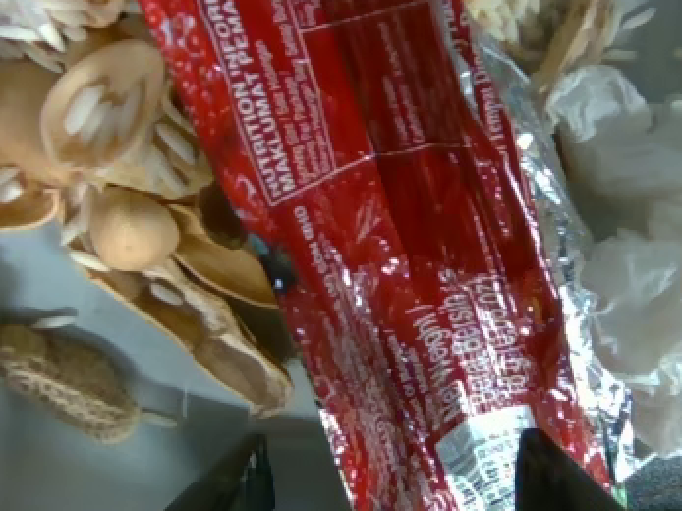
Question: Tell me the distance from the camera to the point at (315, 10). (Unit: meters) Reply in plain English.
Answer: Maybe 0.080 meters.

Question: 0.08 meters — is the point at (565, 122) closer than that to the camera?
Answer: no

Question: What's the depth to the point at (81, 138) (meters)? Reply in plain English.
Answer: Estimated at 0.086 meters.

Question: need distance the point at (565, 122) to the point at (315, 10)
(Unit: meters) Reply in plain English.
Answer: Straight line: 0.049 meters.

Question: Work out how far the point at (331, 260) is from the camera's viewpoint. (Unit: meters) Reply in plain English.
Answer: 0.088 meters from the camera.

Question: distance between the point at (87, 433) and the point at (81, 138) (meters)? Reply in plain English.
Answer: Just about 0.054 meters.

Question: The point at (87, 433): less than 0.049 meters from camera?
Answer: no

